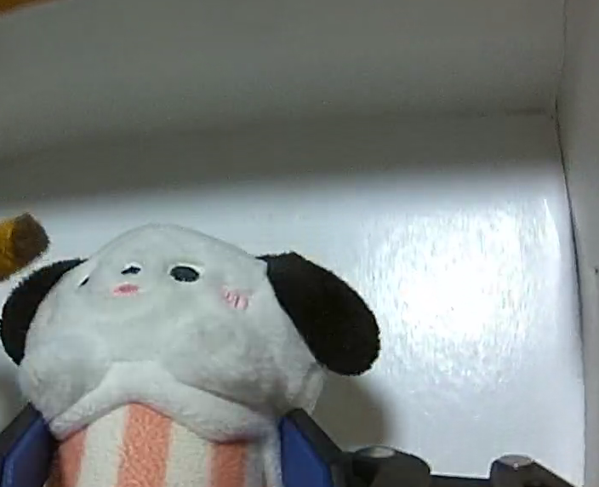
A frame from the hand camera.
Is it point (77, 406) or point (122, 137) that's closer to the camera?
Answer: point (77, 406)
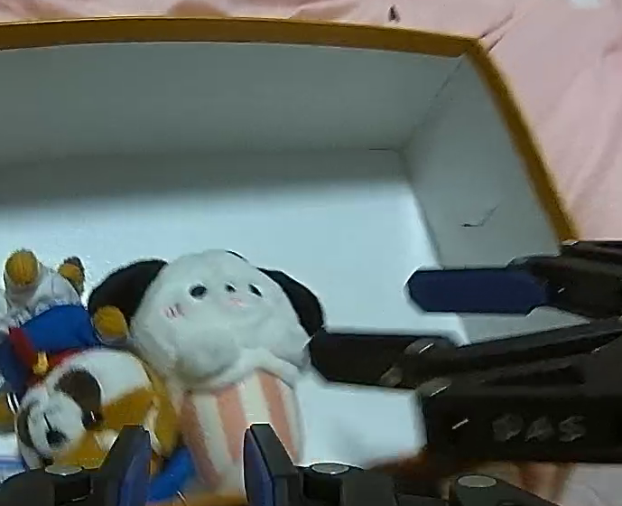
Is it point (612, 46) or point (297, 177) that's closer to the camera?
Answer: point (297, 177)
